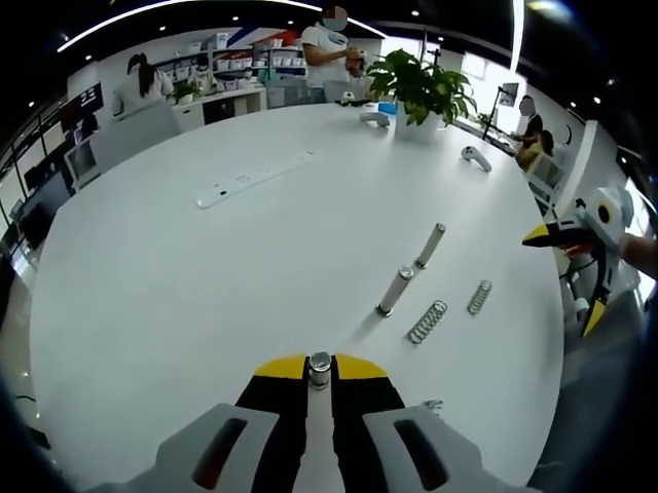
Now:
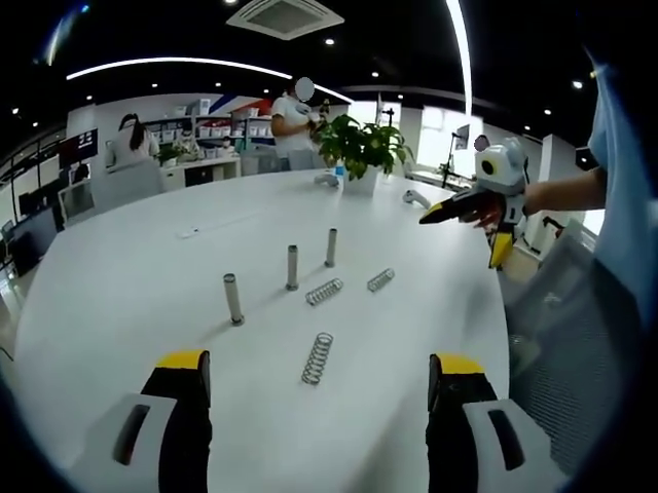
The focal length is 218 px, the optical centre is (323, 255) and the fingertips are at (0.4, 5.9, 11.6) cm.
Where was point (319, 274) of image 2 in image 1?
[410, 283]
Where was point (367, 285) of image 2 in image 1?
[467, 306]
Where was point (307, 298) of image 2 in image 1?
[410, 335]
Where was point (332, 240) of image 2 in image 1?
[434, 240]
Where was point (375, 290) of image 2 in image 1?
[477, 312]
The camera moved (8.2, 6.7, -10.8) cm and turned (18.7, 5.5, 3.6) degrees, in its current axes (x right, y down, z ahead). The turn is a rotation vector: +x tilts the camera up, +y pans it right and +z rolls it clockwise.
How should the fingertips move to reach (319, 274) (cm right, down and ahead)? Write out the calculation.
Same point in image 1: (410, 283)
Lens distortion: small
With the camera's turn undone = (410, 283) rotated by (-18.7, -5.5, -3.6) degrees = (397, 353)
Shift in y = 353 - 274 = 79 px
Pixels from centre = 353 - 255 = 98 px
Depth = (focal length * move down - pixels from centre * move ahead) / shift = (218 * 6.7 - 98 * (-10.8)) / 79 = (1460.6 - (-1058.4)) / 79 = 2519 / 79 = 31.9 cm
Right of the camera = (x - centre x) * depth / focal length = (319 - 323) * 31.9 / 218 = -0.6 cm
Down from the camera = (y - centre y) * depth / focal length = (274 - 255) * 31.9 / 218 = 2.8 cm
Offset = (right, down, depth) - fingertips = (-0.6, 2.8, 31.9) - (0.4, 5.9, 11.6) = (-1.0, -3.1, 20.3) cm
If I closed now, would that point be between the fingertips? no
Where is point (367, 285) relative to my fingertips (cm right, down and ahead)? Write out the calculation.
Same point in image 1: (467, 306)
Lens distortion: too large to triangulate
Estimated depth ≈ 28.6 cm
Right of the camera = (x - centre x) * depth / focal length = (367 - 323) * 28.6 / 218 = 5.8 cm
Down from the camera = (y - centre y) * depth / focal length = (285 - 255) * 28.6 / 218 = 3.9 cm
Offset = (right, down, depth) - fingertips = (5.8, 3.9, 28.6) - (0.4, 5.9, 11.6) = (5.4, -2.0, 17.0) cm
If I closed now, would that point be between the fingertips? no
